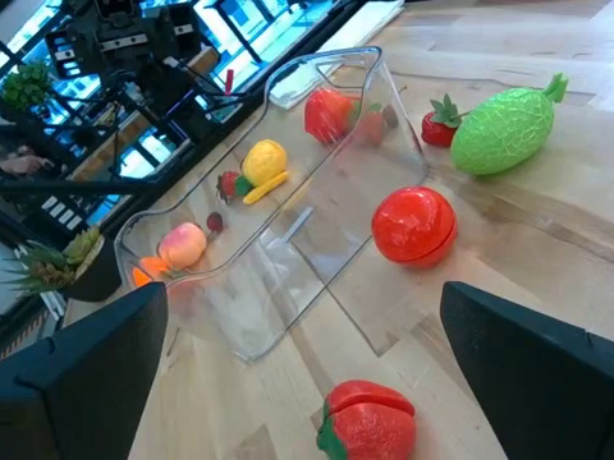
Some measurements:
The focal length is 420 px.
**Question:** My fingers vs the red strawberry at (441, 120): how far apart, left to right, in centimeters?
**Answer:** 12.0 cm right

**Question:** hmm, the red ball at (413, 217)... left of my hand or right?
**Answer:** Right

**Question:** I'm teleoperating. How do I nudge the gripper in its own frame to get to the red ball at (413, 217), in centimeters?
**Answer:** 7.4 cm right; 3.0 cm down; 15.1 cm forward

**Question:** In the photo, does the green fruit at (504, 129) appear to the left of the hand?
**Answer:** No

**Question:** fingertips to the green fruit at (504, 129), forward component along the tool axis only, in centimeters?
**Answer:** Approx. 17.2 cm

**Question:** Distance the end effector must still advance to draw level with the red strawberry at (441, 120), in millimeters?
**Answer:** Approx. 246 mm

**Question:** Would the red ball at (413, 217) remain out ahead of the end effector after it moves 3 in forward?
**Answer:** Yes

